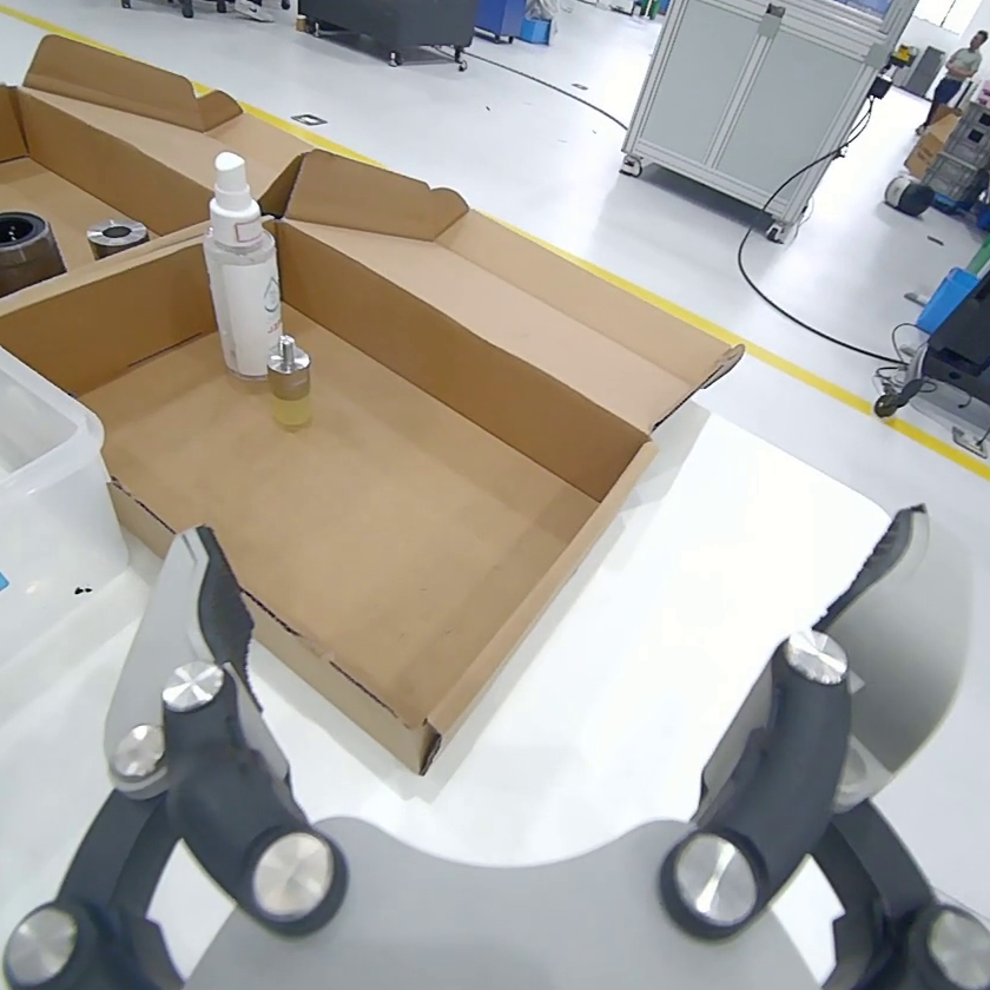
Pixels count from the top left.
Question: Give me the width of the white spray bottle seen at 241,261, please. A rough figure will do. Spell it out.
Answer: Forty millimetres

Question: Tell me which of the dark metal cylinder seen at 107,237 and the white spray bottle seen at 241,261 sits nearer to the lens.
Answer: The white spray bottle

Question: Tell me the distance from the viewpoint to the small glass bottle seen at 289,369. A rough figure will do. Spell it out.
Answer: Three hundred forty-three millimetres

